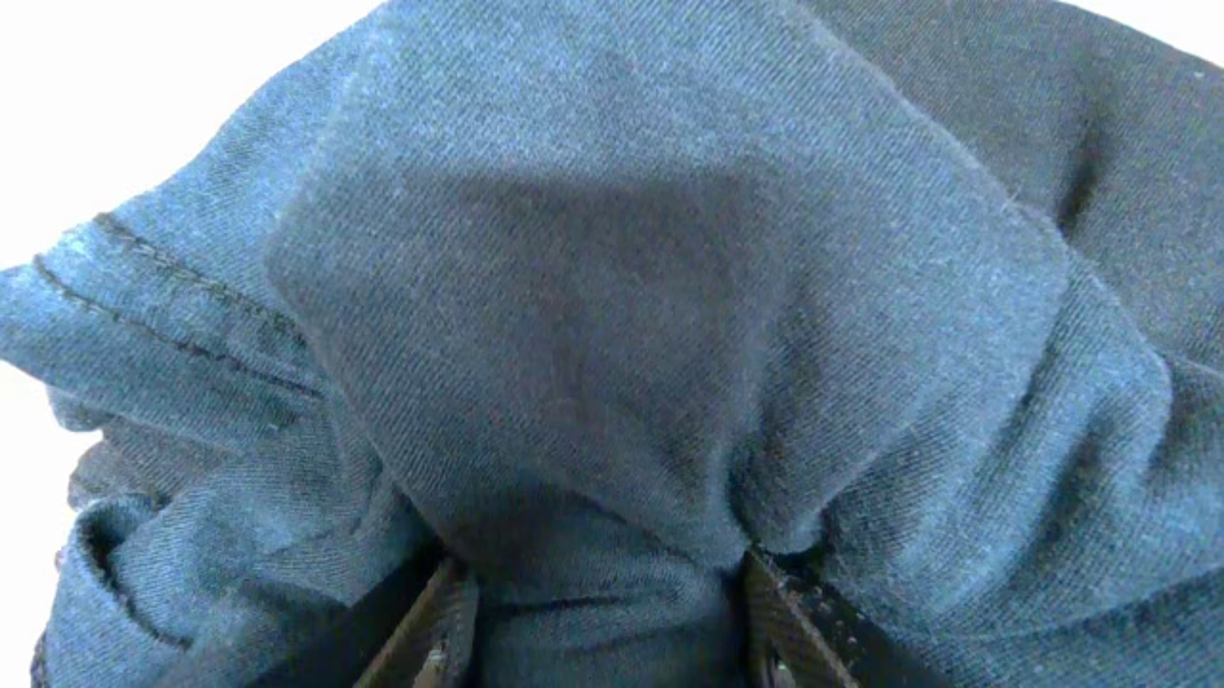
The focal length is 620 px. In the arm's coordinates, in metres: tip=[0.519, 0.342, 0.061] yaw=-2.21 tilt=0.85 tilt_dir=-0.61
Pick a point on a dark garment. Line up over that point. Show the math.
Dark garment: at (618, 289)
Spot straight below the gripper: (608, 565)
Gap right in the picture: about 0.002 m
Gap up in the picture: about 0.030 m
Picture right, in the arm's axes = (cos(yaw), sin(yaw)) = (cos(-2.21), sin(-2.21)) = (-0.597, -0.803)
Picture up, in the arm's axes = (-sin(yaw), cos(yaw)) = (0.803, -0.597)
Move = gap right * picture right + gap up * picture up = 0.002 * (-0.597, -0.803) + 0.030 * (0.803, -0.597) = (0.023, -0.020) m
Target = tip + move = (0.519, 0.342) + (0.023, -0.020) = (0.542, 0.322) m
Length of the move = sqrt(0.023^2 + (-0.020)^2) = 0.030 m
Lined up to begin with (within 0.02 m)? 0.030 >= 0.02, so no
